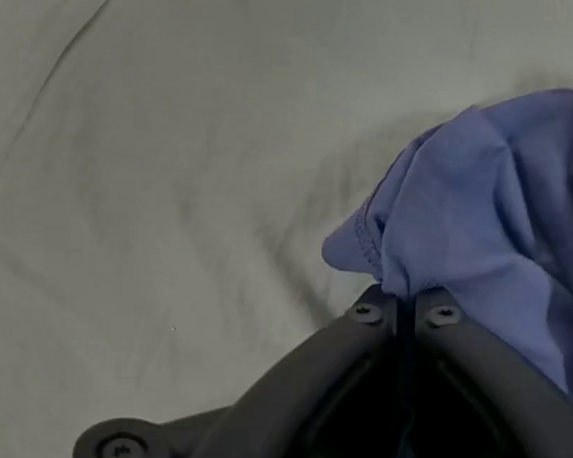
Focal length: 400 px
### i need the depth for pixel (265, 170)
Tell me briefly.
In camera coordinates, pixel (265, 170) has a depth of 202 mm.

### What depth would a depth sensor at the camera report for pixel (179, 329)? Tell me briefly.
Pixel (179, 329) has a depth from the camera of 181 mm.

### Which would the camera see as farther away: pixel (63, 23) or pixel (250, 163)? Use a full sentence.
Checking pixel (63, 23) against pixel (250, 163), the farther from the camera turns out to be pixel (63, 23).

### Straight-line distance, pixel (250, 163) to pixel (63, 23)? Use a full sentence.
The direct distance between pixel (250, 163) and pixel (63, 23) works out to 189 mm.

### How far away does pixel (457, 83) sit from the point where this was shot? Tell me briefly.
The range from the camera to pixel (457, 83) is 211 mm.

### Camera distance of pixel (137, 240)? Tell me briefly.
The camera's distance to pixel (137, 240) comes out to 196 mm.

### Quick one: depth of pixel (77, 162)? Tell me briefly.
Pixel (77, 162) has a depth from the camera of 210 mm.

